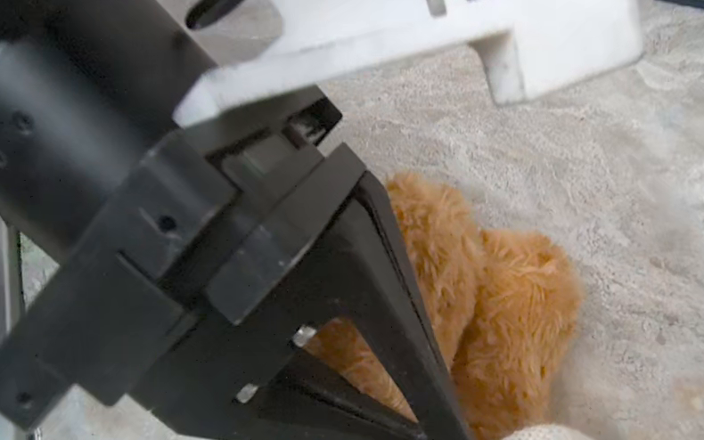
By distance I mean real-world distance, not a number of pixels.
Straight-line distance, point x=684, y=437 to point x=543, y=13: two hundred nine millimetres.
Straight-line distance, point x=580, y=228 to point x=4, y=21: two hundred seventy-nine millimetres.
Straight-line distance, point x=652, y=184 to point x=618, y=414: one hundred forty-six millimetres.
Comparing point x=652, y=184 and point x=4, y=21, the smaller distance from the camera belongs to point x=4, y=21.
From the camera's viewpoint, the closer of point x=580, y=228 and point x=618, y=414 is point x=618, y=414.
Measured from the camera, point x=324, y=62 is one hundred seventeen millimetres away.
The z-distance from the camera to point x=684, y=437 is two hundred thirty-seven millimetres.
